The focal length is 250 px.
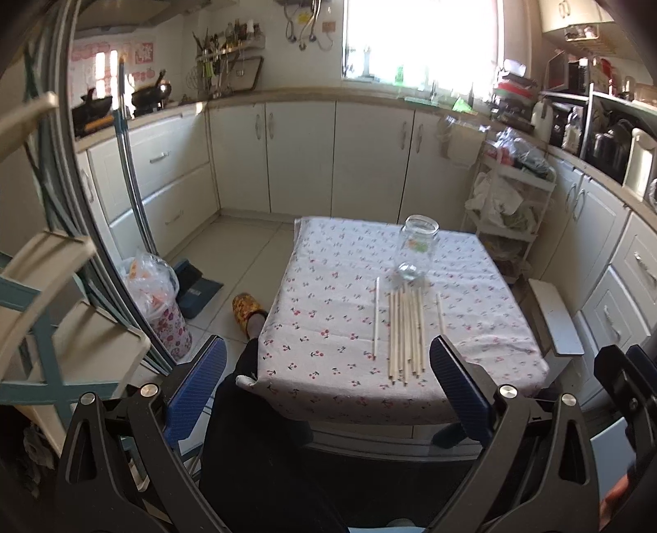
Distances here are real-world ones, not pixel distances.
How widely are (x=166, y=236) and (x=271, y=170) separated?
0.671 m

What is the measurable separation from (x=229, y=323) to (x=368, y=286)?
66.6 centimetres

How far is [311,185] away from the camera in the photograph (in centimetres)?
132.5

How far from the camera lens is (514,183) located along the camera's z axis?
2.772 feet

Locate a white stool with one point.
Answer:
[554, 320]

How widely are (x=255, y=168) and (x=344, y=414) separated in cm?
133.3

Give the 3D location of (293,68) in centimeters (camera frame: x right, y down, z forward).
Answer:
(-22.4, -135.6, 133.1)

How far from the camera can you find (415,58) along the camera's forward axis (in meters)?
1.175

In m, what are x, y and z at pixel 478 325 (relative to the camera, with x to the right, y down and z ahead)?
(0.293, 0.113, 0.416)

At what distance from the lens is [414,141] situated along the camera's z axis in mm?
1043

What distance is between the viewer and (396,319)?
1.406 feet

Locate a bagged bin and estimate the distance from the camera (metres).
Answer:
[158,294], 0.611 metres

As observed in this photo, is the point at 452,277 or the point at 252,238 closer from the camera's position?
the point at 452,277

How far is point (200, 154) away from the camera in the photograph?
4.008 feet

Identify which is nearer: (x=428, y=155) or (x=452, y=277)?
(x=452, y=277)

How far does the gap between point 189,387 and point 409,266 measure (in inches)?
19.22

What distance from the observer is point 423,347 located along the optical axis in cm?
37.9

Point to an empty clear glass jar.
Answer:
[417,252]

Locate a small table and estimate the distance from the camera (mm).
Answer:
(329,320), 426 mm

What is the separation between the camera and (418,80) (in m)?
1.260

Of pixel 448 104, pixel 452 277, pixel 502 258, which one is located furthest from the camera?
pixel 448 104

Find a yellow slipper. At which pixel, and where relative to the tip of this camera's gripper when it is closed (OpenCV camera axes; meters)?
(246,310), offset (-0.285, 0.121, 0.737)
